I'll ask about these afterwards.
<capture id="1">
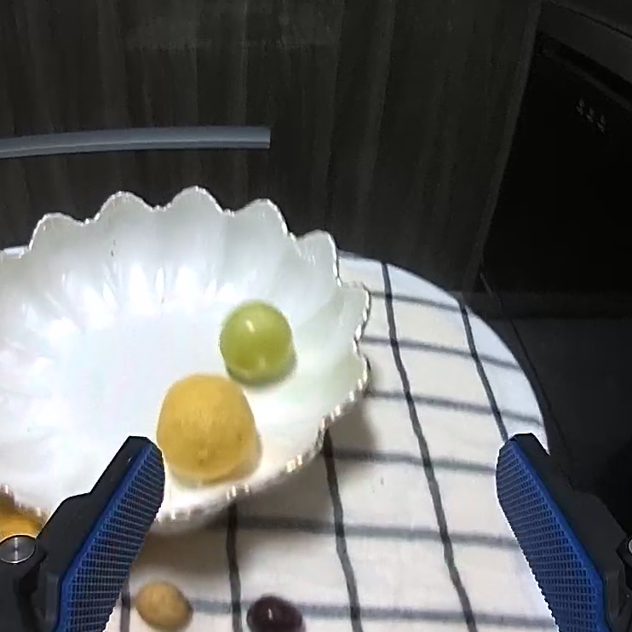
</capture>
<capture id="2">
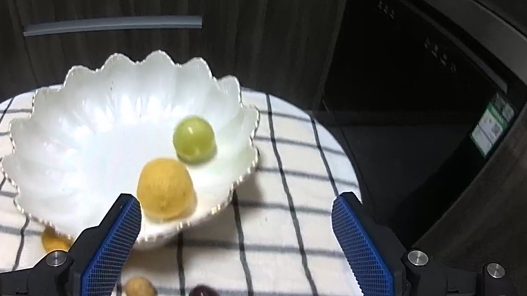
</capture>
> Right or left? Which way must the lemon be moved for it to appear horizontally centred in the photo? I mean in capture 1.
Right
